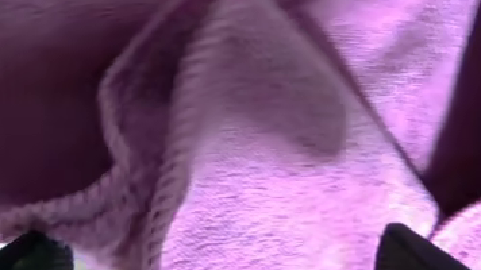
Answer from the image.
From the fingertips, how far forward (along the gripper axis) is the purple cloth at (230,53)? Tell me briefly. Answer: Looks like 1.1 inches.
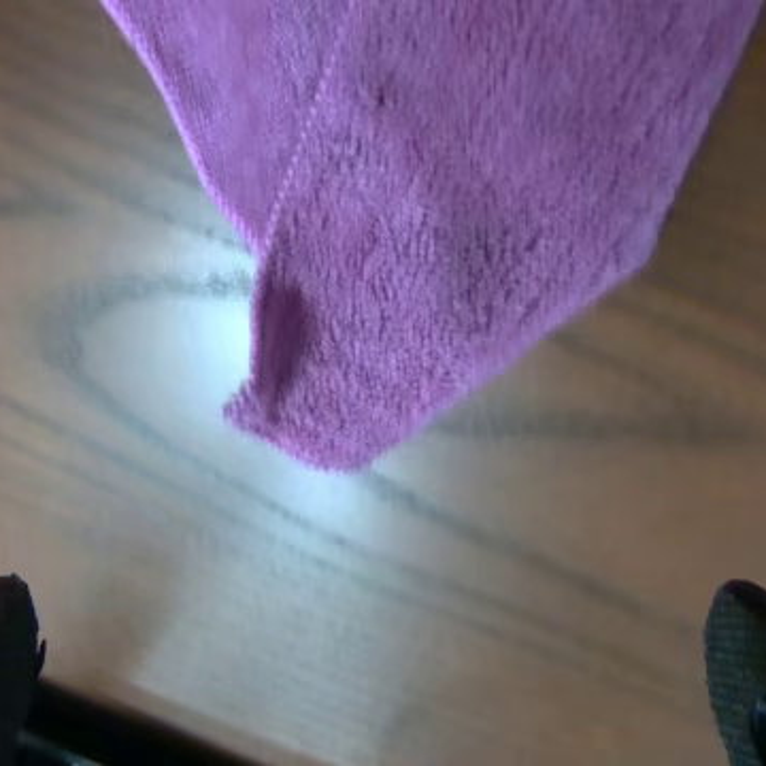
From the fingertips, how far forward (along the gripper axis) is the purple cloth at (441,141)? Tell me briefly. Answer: Looks like 3.3 inches.
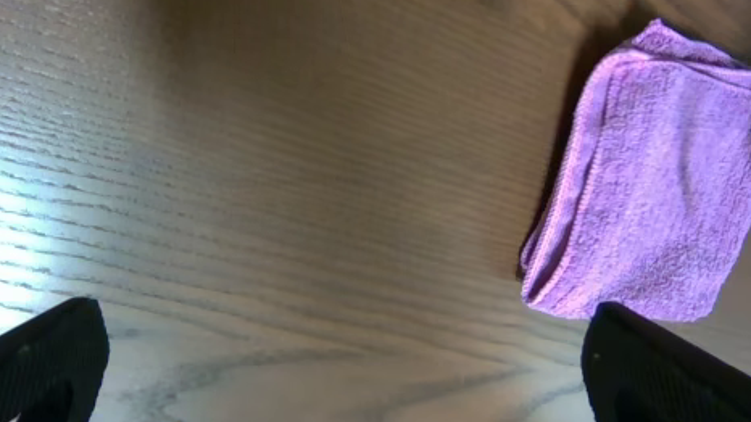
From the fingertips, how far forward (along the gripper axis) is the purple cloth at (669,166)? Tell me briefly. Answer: Looks like 7.3 inches.
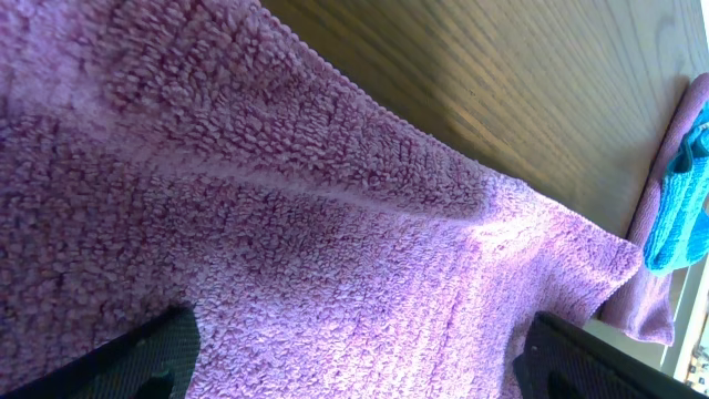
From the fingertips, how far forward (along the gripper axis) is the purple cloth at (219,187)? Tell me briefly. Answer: Looks like 0.6 inches.
